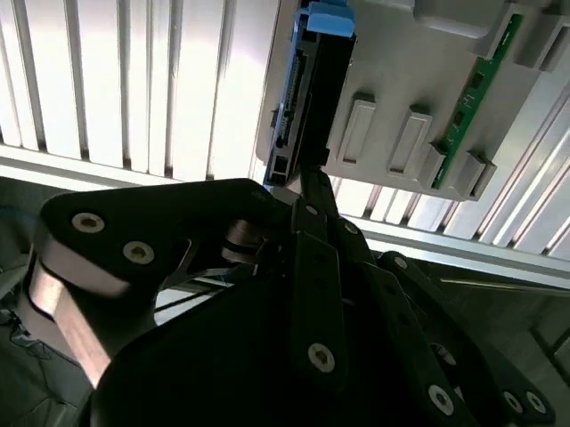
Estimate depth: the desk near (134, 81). 11.6 in
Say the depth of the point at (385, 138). 11.9 in
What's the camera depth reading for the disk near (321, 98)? 5.7 in
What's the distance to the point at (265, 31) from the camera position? 10.6 in
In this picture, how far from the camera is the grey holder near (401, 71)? 10.8 in
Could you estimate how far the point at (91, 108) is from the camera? 12.1 in
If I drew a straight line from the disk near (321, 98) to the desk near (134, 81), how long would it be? 8.5 in
